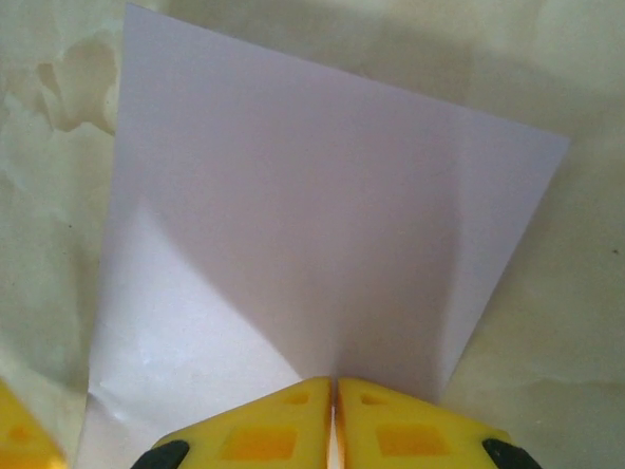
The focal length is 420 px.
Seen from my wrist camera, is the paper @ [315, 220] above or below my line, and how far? up 1.5 inches
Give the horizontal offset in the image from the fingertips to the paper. left 0.2 inches
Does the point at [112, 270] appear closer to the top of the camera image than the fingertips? yes
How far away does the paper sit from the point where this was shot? 3.5 inches
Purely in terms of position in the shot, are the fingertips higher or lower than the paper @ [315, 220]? lower
